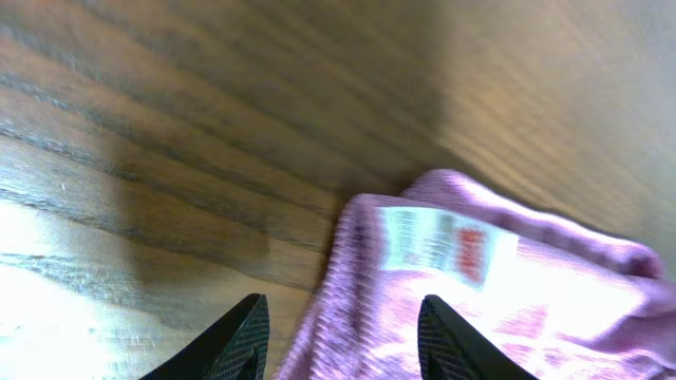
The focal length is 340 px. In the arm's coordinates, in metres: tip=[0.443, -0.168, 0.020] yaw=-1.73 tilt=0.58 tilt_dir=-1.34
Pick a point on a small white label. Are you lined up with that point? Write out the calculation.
Small white label: pixel (424, 235)
Going straight down, the gripper lands at: (294, 270)
Error right in the picture ≈ 0.049 m
Error up in the picture ≈ 0.007 m
Picture right, in the arm's axes = (cos(yaw), sin(yaw)) = (cos(-1.73), sin(-1.73)) = (-0.159, -0.987)
Picture up, in the arm's axes = (-sin(yaw), cos(yaw)) = (0.987, -0.159)
Move = error right × picture right + error up × picture up = 0.049 × (-0.159, -0.987) + 0.007 × (0.987, -0.159) = (-0.001, -0.049) m
Target = tip + move = (0.443, -0.168) + (-0.001, -0.049) = (0.442, -0.217) m
Length of the move = √((-0.001)² + (-0.049)²) = 0.049 m
Lined up (within 0.02 m)? 0.049 ≥ 0.02, so no
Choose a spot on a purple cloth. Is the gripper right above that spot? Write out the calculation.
Purple cloth: pixel (616, 339)
Going straight down, the gripper lands at: (294, 270)
Error right in the picture ≈ 0.230 m
Error up in the picture ≈ -0.101 m
Picture right, in the arm's axes = (cos(yaw), sin(yaw)) = (cos(-1.73), sin(-1.73)) = (-0.159, -0.987)
Picture up, in the arm's axes = (-sin(yaw), cos(yaw)) = (0.987, -0.159)
Move = error right × picture right + error up × picture up = 0.230 × (-0.159, -0.987) + (-0.101) × (0.987, -0.159) = (-0.136, -0.211) m
Target = tip + move = (0.443, -0.168) + (-0.136, -0.211) = (0.307, -0.379) m
Length of the move = √((-0.136)² + (-0.211)²) = 0.251 m
Lined up (within 0.02 m)? 0.251 ≥ 0.02, so no
